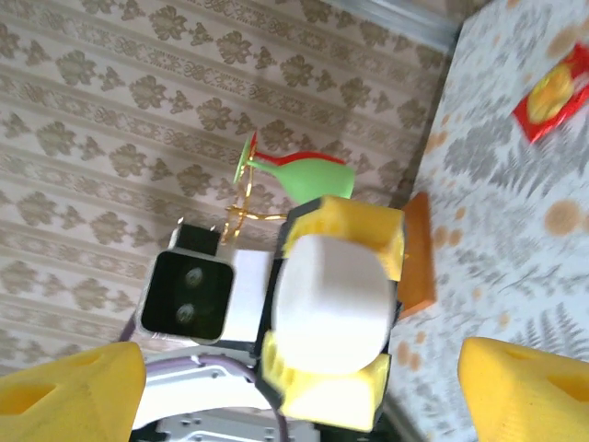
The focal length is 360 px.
What's the camera depth reading for the point at (82, 226)? Tell me briefly. The point at (82, 226) sits about 71.4 cm away.
Please estimate how far the point at (470, 347) lies from the point at (178, 378). Tell me briefly. I get 32.0 cm.
Range to the point at (103, 365)? Tell me briefly. The camera is 7.7 cm from the point at (103, 365).
